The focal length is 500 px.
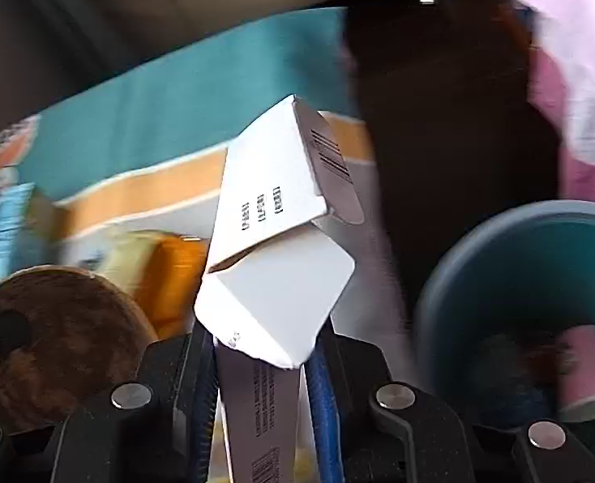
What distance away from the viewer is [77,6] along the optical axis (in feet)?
2.984

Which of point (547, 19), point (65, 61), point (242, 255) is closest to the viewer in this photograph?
point (242, 255)

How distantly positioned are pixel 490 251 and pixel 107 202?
1.113ft

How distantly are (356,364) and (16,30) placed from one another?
1.185 meters

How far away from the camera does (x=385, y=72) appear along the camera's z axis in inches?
44.34

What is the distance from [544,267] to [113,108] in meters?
0.470

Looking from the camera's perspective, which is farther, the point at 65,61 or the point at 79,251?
the point at 65,61

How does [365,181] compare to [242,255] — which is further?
[365,181]

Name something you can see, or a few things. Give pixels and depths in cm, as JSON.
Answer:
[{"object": "cup", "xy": [591, 369], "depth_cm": 41.7}, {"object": "flattened box", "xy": [271, 240], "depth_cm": 9.9}]

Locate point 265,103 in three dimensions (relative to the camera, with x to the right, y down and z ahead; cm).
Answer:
(-2.8, -12.4, 43.6)

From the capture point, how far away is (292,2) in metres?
1.047

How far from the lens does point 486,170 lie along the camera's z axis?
92.9 centimetres

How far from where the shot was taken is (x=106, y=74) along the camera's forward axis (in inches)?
41.99

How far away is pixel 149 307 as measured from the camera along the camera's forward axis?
344 mm

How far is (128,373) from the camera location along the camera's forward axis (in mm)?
229

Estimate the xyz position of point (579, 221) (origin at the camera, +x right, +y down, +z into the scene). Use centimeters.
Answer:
(22.8, -1.0, 35.7)

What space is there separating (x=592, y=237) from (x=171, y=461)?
0.394 m

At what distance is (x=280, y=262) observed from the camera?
97 mm
